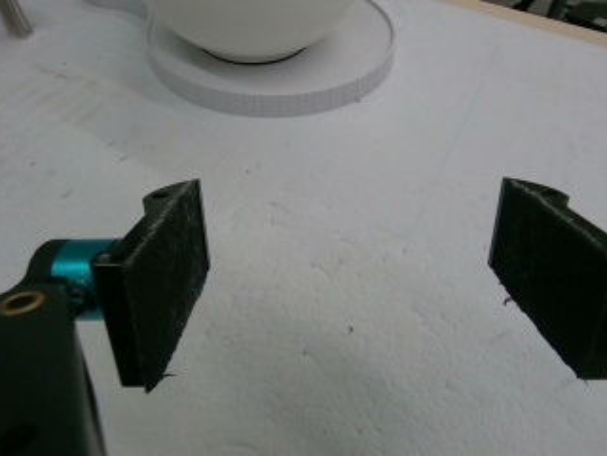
point [573, 261] depth from viewpoint (mm): 79
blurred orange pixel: no blurred orange in this image
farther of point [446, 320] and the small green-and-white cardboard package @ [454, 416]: not found
